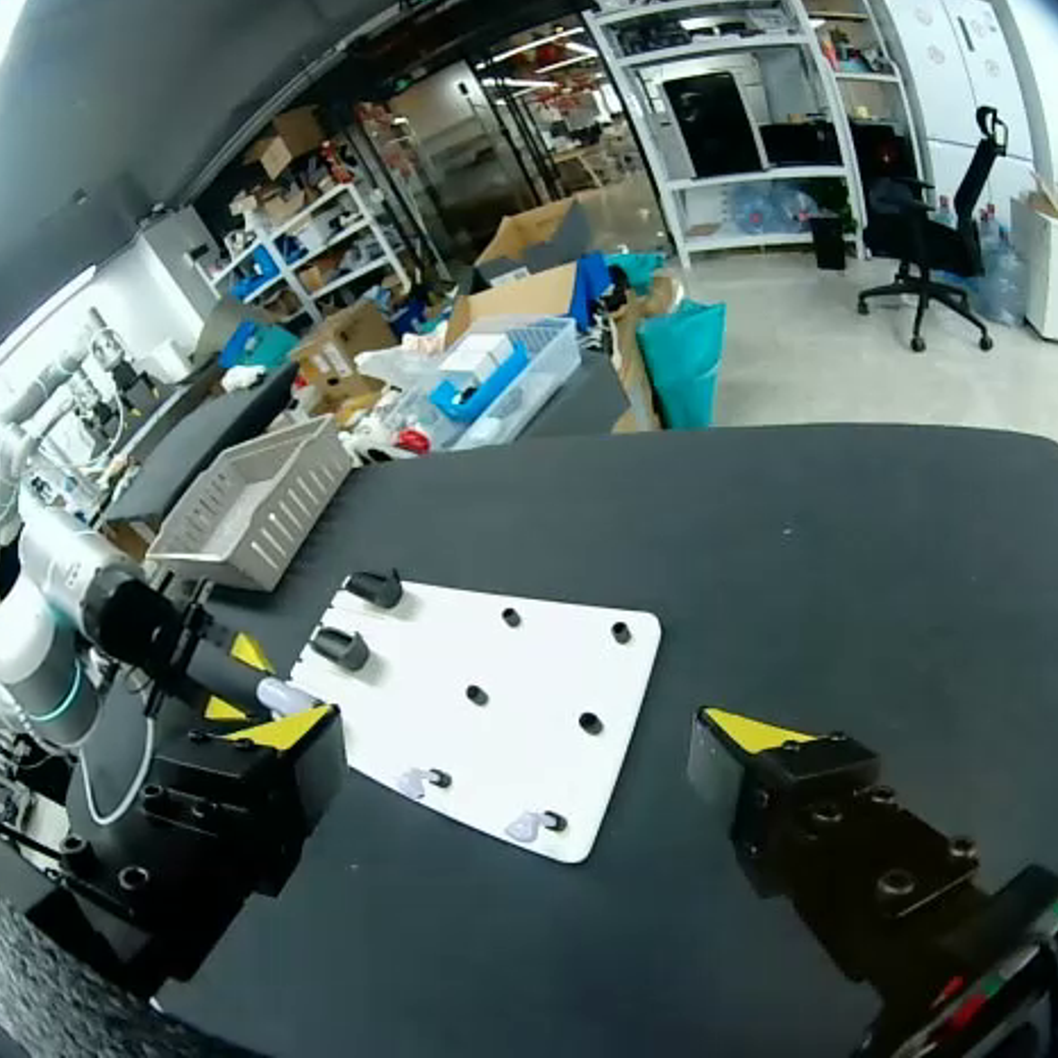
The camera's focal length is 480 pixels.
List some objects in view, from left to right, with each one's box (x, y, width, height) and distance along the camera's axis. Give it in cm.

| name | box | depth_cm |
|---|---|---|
| gray plastic basket | [148, 415, 204, 175] | 68.2 |
| white pegboard | [291, 581, 370, 282] | 28.1 |
| cardboard box | [291, 300, 106, 106] | 259.1 |
| cardboard box | [447, 263, 130, 82] | 92.4 |
| clear plastic bin | [452, 316, 129, 134] | 71.3 |
| cardboard box | [475, 198, 118, 90] | 119.2 |
| teal bag | [638, 300, 89, 129] | 121.4 |
| white metal shelf | [686, 232, 170, 20] | 231.0 |

